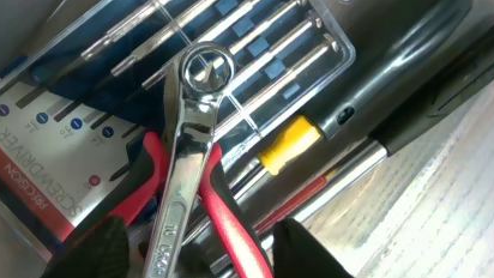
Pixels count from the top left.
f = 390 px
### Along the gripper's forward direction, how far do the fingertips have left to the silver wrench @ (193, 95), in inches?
1.1 inches or so.

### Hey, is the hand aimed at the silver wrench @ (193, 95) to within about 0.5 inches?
Nope.

